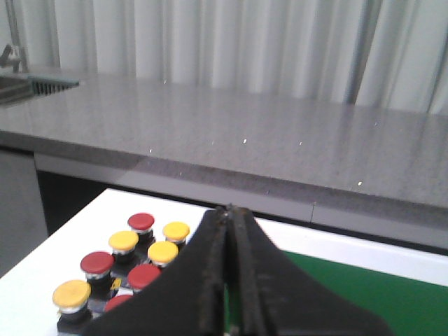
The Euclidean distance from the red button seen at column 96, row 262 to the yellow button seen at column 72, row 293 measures 4.8 centimetres.
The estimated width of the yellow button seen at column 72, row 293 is 3.7 centimetres.
